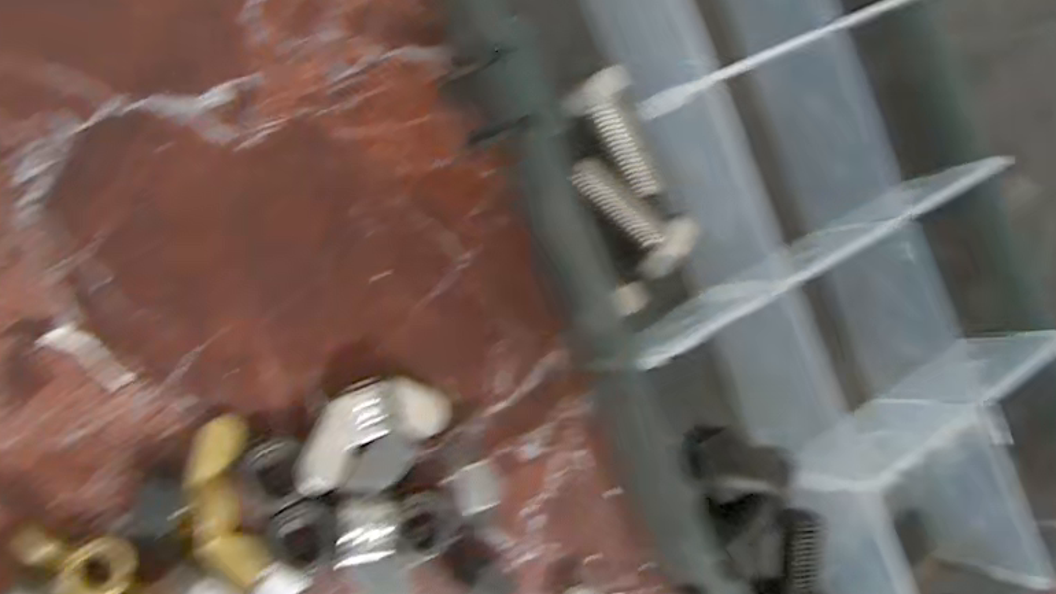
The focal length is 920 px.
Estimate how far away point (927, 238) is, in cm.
43.1
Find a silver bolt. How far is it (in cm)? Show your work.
Pixel: (595, 102)
Endpoints: (589, 79), (656, 167)
Size in pixels = sqrt((656 - 589)^2 + (167 - 79)^2) = 111 px
True size ≈ 4.3 cm
Depth = focal length * true size / size in pixels = 920 * 4.3 / 111 = 35.6 cm
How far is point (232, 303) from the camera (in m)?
0.303
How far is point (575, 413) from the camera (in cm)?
34.6
